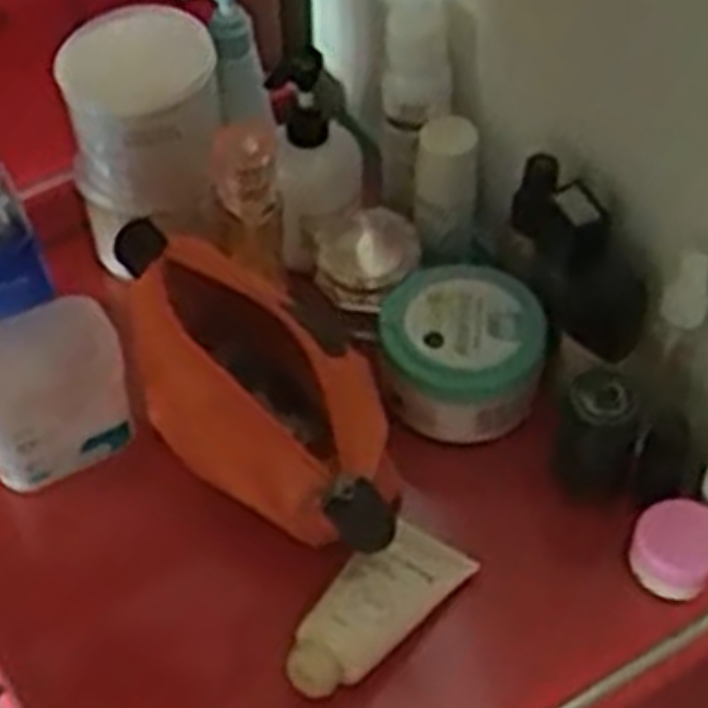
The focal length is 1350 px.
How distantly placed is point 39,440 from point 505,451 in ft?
0.867

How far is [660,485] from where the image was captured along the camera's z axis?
2.506 feet

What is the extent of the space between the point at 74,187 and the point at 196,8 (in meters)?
0.135

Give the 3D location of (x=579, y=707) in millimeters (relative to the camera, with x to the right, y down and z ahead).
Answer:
(109, 171, 660)

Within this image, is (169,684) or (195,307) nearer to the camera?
(195,307)

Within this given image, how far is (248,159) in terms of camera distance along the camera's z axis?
0.753 metres

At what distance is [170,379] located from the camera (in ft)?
2.372

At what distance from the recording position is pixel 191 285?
74.2 centimetres

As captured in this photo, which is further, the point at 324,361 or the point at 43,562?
the point at 43,562

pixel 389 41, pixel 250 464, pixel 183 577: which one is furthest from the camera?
pixel 183 577

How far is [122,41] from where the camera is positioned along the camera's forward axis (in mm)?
776

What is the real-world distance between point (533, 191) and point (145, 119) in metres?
0.222

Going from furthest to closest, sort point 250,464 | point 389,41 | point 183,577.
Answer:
1. point 183,577
2. point 389,41
3. point 250,464

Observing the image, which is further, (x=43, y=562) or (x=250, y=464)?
(x=43, y=562)

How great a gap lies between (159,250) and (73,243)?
14.2 centimetres

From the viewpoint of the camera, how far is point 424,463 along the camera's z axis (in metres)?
0.816

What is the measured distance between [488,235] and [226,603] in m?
0.727

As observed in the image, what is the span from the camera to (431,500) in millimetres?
840

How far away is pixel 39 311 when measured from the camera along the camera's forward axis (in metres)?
0.762

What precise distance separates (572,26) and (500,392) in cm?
33.4

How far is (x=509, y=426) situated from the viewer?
2.560 feet

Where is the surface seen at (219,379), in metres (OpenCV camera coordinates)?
(-0.070, 0.013, 0.704)

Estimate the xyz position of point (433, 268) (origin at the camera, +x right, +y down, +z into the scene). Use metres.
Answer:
(0.046, -0.050, 0.801)
